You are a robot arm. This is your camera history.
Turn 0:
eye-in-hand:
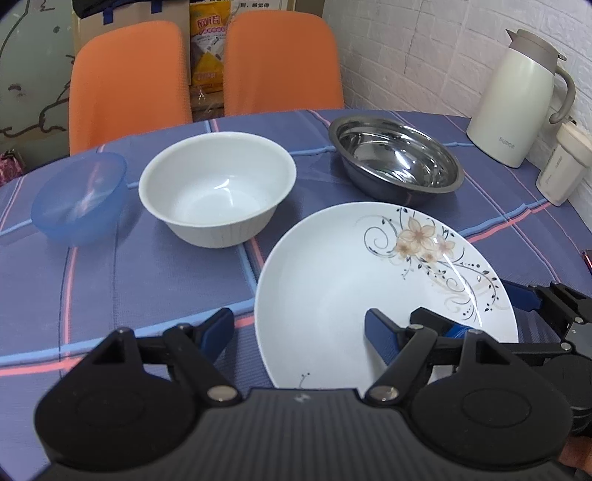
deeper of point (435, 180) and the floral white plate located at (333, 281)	Point (435, 180)
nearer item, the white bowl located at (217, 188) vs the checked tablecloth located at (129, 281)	The checked tablecloth
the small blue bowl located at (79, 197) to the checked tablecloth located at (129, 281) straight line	5 inches
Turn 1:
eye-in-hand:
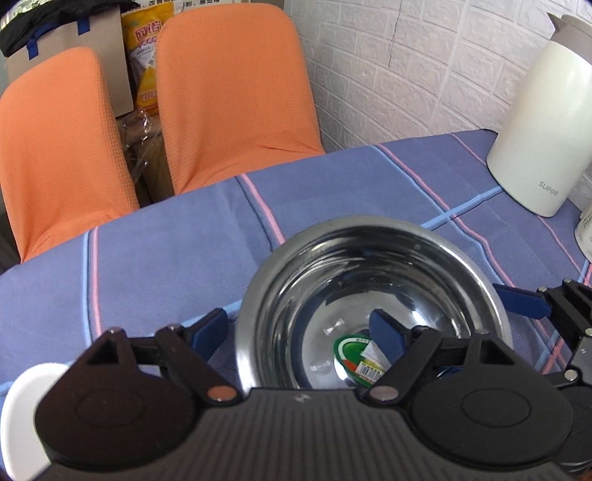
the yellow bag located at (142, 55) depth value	23 inches
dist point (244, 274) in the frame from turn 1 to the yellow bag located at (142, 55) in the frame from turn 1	35 inches
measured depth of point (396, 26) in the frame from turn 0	24 inches
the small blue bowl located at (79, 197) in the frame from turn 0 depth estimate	8 inches
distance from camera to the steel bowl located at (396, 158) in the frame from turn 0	11 inches
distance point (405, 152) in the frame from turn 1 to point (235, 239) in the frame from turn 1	8 inches
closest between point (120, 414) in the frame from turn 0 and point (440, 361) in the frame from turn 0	Point (120, 414) in the frame from turn 0
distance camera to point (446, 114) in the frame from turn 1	18 inches
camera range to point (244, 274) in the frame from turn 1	7 inches
